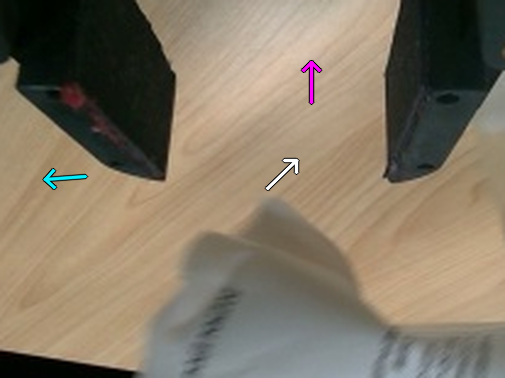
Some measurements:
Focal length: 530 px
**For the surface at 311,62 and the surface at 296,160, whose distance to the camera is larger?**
the surface at 296,160

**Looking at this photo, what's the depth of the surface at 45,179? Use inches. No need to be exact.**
10 inches

